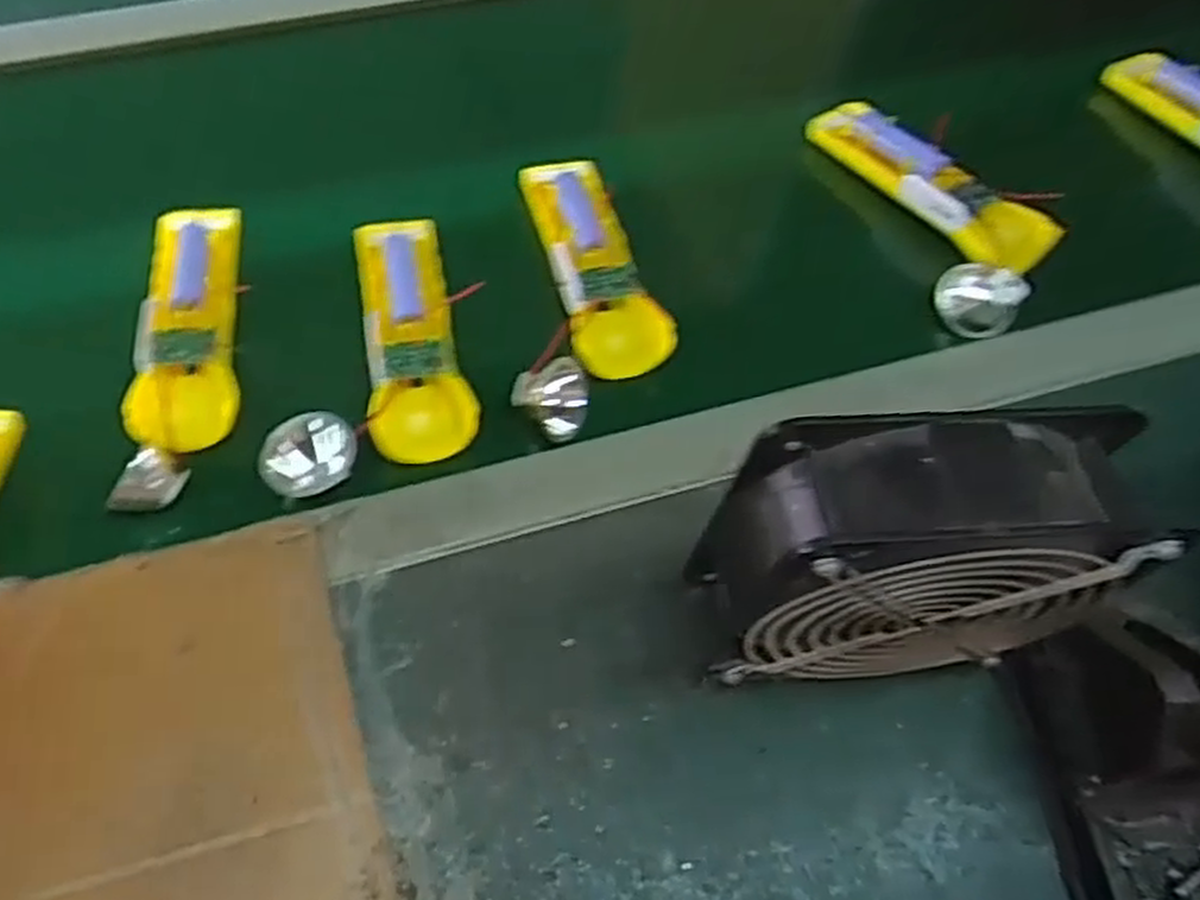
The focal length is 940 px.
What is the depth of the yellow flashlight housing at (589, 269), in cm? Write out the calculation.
Endpoints: (538, 166), (643, 375)
True size ≈ 13.6 cm
Size in the image = √((643 - 538)² + (375 - 166)²) = 234 px
Depth = focal length · true size / size in the image = 940 · 13.6 / 234 = 54.6 cm
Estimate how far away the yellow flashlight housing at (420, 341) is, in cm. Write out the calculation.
Endpoints: (406, 220), (428, 463)
True size ≈ 13.6 cm
Size in the image = √((428 - 406)² + (463 - 220)²) = 244 px
Depth = focal length · true size / size in the image = 940 · 13.6 / 244 = 52.4 cm
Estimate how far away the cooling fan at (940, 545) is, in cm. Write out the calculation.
Endpoints: (688, 557), (1196, 535)
True size ≈ 21.1 cm
Size in the image = √((1196 - 688)² + (557 - 535)²) = 508 px
Depth = focal length · true size / size in the image = 940 · 21.1 / 508 = 39.0 cm
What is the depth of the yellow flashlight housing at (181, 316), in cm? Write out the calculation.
Endpoints: (181, 209), (180, 454)
True size ≈ 13.5 cm
Size in the image = √((181 - 180)² + (454 - 209)²) = 245 px
Depth = focal length · true size / size in the image = 940 · 13.5 / 245 = 51.8 cm
